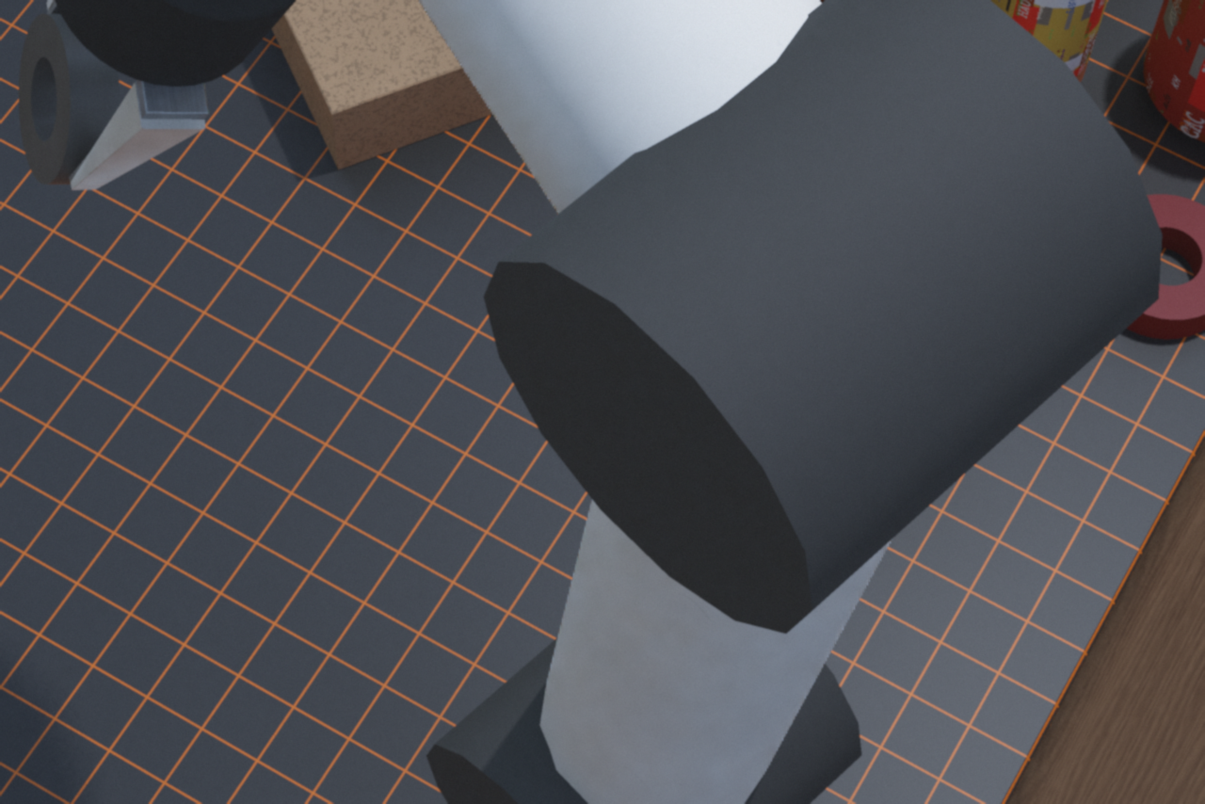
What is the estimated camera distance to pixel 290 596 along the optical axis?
4.081 feet

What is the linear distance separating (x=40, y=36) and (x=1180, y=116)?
1.881 feet

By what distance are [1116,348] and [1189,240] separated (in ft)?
0.210

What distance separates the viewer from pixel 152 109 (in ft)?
3.134

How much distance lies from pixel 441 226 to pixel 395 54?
84 millimetres

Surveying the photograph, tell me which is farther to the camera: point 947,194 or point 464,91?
point 464,91

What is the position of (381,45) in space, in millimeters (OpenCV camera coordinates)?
(-104, -169, 1319)

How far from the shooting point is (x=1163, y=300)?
1.301 metres

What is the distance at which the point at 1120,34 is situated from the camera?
54.82 inches

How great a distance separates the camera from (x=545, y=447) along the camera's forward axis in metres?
1.280

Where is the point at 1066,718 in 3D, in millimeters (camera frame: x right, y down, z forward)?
(334, 228, 2008)

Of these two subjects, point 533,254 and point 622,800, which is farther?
point 622,800

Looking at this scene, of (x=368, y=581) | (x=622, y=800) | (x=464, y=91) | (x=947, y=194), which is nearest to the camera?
(x=947, y=194)

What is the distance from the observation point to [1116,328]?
0.662 m

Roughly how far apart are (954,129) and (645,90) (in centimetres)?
7.7

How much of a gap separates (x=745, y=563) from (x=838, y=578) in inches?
0.98

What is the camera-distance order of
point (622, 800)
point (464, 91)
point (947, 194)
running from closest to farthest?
point (947, 194) < point (622, 800) < point (464, 91)

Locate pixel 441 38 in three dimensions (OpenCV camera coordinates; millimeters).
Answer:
(-77, -172, 1322)

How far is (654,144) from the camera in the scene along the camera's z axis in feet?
2.141

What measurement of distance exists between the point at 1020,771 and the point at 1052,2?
35.6 centimetres

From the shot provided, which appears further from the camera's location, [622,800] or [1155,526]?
[1155,526]

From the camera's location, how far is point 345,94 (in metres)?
1.306

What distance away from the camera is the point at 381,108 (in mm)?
1316
